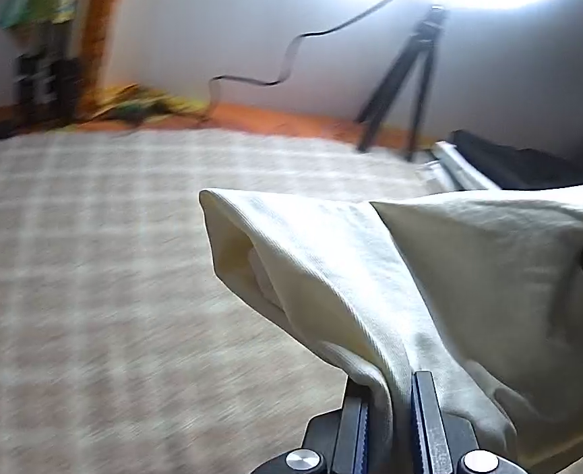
Operator: How much distance separates the camera from the checked bedspread at (40, 276)?
[A] 6.3 inches
[B] 9.9 inches
Robot: B
Operator: Checking: how far is the surface at (49, 257) from the checked bedspread at (40, 276)?
Robot: 0.7 inches
Operator: I'd like the distance from the camera to the cream garment at (446, 290).
[A] 5.9 inches
[B] 12.6 inches
[C] 26.8 inches
[D] 56.8 inches
Robot: A
Operator: From where this photo was taken, how far away is the surface at (526, 377)?
[A] 5.5 inches
[B] 9.5 inches
Robot: A
Operator: How far away from the viewer does the surface at (49, 257) sit?
[A] 15.9 inches
[B] 10.5 inches
[C] 24.3 inches
[D] 36.9 inches
Robot: B
Operator: what is distance of the surface at (288, 125) to the camera
[A] 36.3 inches
[B] 19.9 inches
Robot: B
Operator: What is the depth value of the surface at (522, 436)?
[A] 1.6 inches
[B] 2.8 inches
[C] 5.0 inches
[D] 0.9 inches
Robot: C
Operator: is the surface at (162, 374) more distant from the lens than the surface at (50, 250)
[A] Yes
[B] No
Robot: B
